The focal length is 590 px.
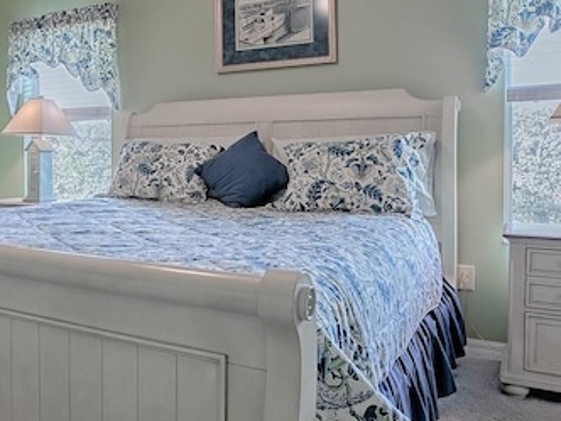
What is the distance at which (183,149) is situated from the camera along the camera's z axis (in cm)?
319

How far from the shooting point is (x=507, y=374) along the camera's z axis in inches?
107

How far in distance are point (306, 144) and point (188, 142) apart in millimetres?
713

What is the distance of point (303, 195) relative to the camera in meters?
2.77

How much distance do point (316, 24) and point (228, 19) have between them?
1.81 feet

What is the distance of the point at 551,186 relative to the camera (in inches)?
121

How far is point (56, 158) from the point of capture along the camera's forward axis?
4.15m

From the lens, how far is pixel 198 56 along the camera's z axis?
3.66 metres

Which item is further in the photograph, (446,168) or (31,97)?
(31,97)

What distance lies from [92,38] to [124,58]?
28 cm

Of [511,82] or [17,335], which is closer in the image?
[17,335]

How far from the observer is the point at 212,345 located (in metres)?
1.07

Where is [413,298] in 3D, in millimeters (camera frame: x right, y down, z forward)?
(441, 300, 2162)

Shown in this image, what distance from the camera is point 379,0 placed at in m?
3.25

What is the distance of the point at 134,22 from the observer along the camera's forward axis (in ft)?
12.5

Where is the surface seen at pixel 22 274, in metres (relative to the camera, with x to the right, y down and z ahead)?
(-0.55, 0.14, 1.20)

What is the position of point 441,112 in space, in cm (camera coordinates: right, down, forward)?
(77, -48, 306)

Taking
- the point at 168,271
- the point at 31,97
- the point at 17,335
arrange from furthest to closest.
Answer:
the point at 31,97 → the point at 17,335 → the point at 168,271

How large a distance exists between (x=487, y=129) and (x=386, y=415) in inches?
91.4

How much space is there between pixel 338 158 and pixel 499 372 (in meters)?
1.22

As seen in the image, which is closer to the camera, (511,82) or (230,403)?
(230,403)

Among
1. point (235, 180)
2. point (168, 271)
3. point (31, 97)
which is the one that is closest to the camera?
point (168, 271)

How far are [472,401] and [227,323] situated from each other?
188 centimetres
